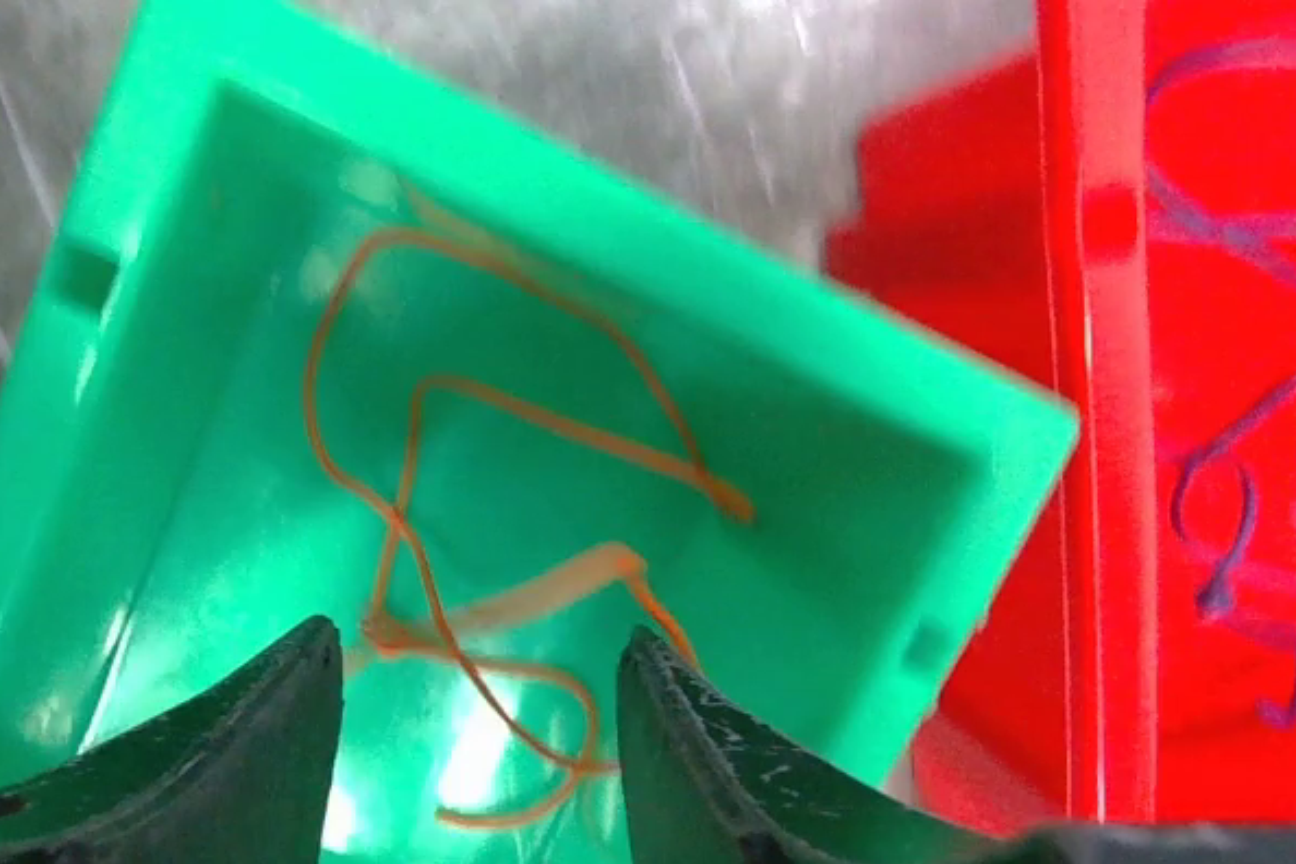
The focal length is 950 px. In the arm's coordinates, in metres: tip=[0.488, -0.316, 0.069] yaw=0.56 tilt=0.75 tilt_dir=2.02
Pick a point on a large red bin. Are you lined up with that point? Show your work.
Large red bin: at (1172, 295)
Where the gripper would land if it went straight down: (468, 586)
Error right in the image ≈ 0.141 m
Error up in the image ≈ 0.061 m
Image right, in the arm's axes = (cos(yaw), sin(yaw)) = (cos(0.56), sin(0.56)) = (0.847, 0.531)
Image up, in the arm's axes = (-sin(yaw), cos(yaw)) = (-0.531, 0.847)
Move = error right × image right + error up × image up = 0.141 × (0.847, 0.531) + 0.061 × (-0.531, 0.847) = (0.087, 0.127) m
New position = tip + move = (0.488, -0.316) + (0.087, 0.127) = (0.575, -0.189) m
Distance to move = √(0.087² + 0.127²) = 0.154 m
Lined up (within 0.02 m)? 0.154 ≥ 0.02, so no
